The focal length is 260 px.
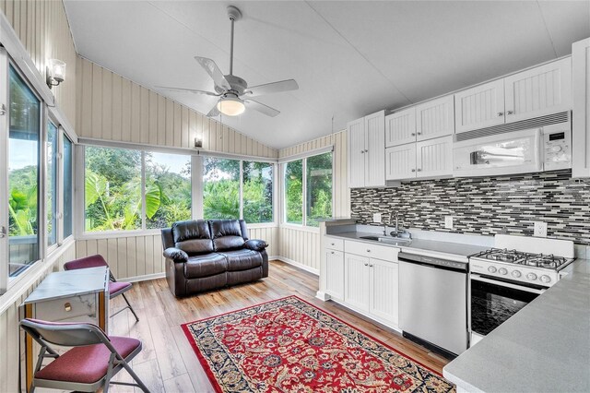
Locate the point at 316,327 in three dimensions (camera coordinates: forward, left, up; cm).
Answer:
(281, -23, -140)

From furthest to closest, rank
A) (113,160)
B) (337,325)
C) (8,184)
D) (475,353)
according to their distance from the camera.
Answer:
(113,160) > (337,325) > (8,184) > (475,353)

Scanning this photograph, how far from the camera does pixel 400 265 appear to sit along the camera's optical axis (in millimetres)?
2611

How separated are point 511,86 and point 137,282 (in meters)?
5.32

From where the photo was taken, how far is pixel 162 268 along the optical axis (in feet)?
14.9

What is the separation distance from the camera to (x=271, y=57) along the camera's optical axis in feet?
9.50

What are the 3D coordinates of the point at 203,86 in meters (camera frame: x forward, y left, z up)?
(3.83, 1.34, 1.61)

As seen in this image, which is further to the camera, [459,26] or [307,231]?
[307,231]

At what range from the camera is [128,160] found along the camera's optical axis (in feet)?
14.2

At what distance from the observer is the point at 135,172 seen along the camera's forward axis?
439cm

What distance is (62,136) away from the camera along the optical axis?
2.93 metres

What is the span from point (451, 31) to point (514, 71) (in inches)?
30.4

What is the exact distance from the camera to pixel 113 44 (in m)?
3.42

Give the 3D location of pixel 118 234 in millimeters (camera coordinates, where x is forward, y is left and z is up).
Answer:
(4164, 2806, -608)

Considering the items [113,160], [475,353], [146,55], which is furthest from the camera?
[113,160]

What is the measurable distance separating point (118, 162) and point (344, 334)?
421 cm

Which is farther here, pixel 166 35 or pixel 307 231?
pixel 307 231

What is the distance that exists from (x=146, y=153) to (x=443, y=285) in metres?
4.65

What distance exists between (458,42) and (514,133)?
87cm

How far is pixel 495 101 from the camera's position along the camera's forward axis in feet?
7.41

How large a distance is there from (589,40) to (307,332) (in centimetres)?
321

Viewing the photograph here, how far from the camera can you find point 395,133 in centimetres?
305

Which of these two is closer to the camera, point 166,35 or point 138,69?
point 166,35
